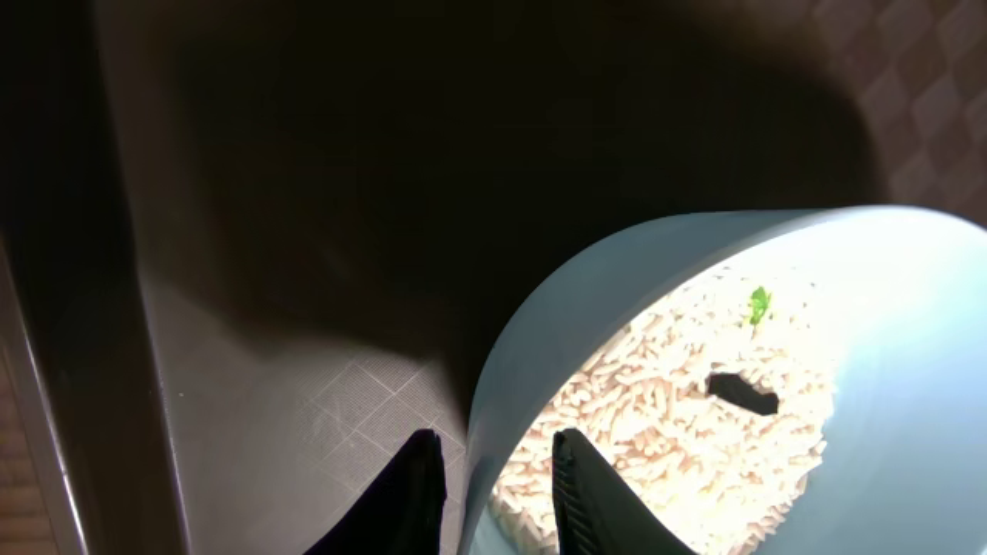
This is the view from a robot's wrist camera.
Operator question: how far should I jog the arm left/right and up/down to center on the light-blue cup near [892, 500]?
right by 9 centimeters; down by 3 centimeters
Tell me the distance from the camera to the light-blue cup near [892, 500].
12 centimeters
